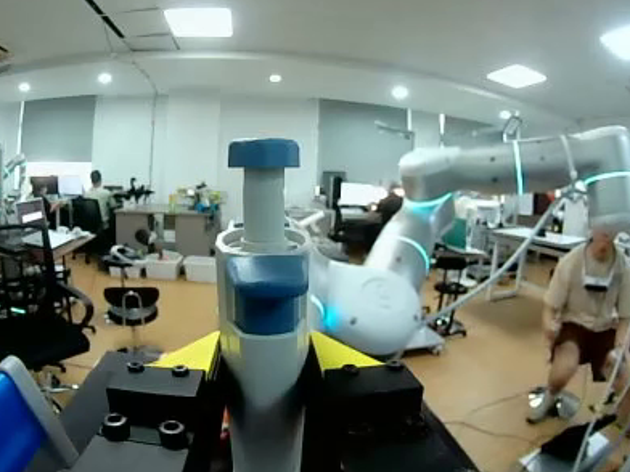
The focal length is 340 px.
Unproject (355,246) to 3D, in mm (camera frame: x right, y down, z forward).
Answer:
(630, 164, 5214)

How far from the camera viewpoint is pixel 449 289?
2649 mm

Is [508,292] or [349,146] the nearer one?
[508,292]

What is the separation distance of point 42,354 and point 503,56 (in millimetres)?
4436

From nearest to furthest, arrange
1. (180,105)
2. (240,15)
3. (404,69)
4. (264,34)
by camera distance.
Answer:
(240,15), (264,34), (404,69), (180,105)

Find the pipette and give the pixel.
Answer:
(262,273)

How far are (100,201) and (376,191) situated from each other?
4090mm

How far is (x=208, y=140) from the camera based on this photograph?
4848 millimetres

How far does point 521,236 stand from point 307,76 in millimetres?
3170

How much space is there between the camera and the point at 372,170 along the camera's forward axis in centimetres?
565.4

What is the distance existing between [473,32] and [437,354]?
2.782m

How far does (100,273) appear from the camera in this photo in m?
3.366

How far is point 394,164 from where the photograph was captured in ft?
18.769

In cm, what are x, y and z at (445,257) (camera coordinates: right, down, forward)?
(111.3, 19.7, 274.5)

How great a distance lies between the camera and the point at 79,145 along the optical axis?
14.613 feet

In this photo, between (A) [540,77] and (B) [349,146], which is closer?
(A) [540,77]

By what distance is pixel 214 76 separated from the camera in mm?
3997

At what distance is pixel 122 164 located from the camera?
15.353 feet
